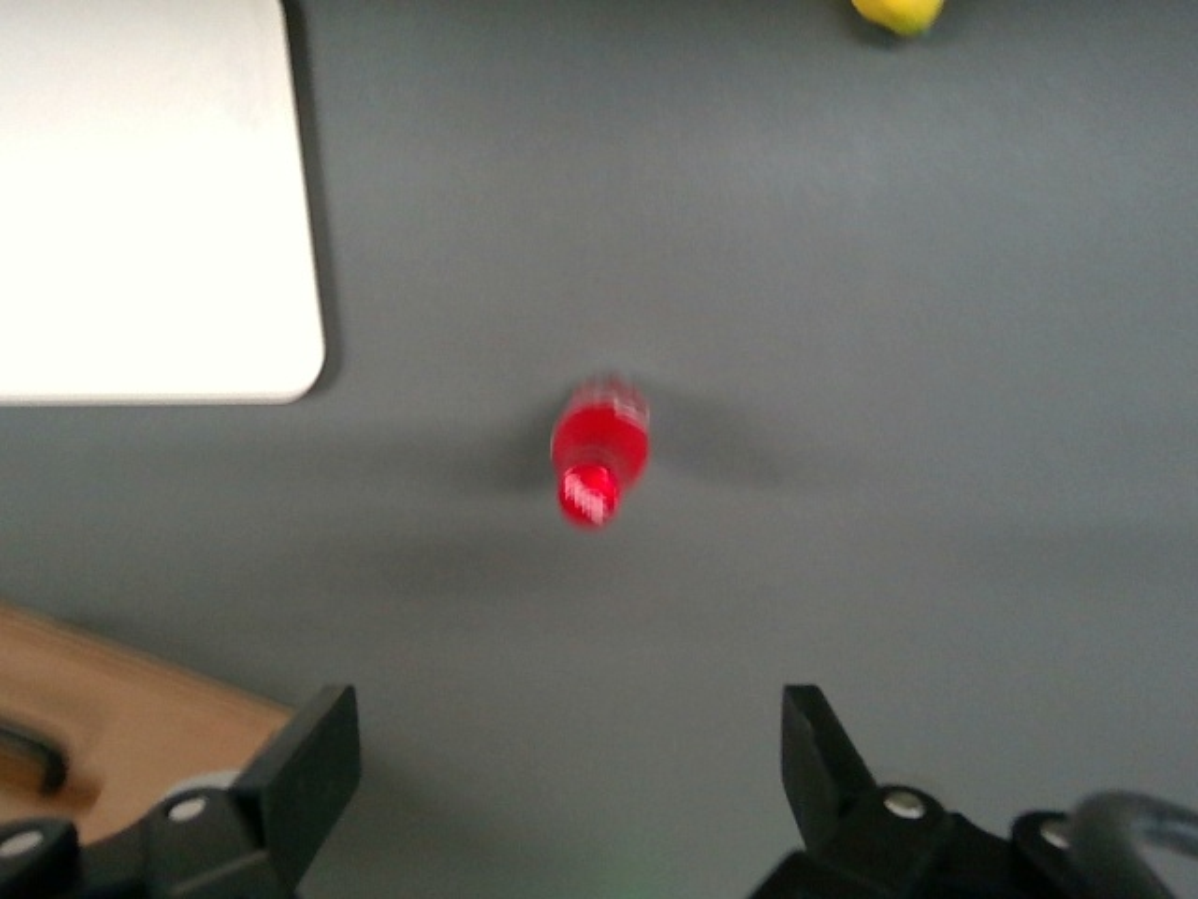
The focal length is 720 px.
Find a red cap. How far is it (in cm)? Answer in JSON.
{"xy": [588, 487], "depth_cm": 32.4}
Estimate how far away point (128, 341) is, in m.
0.479
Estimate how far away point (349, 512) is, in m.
0.507
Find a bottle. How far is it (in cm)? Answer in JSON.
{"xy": [601, 431], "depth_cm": 37.4}
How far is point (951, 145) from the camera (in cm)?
42.9
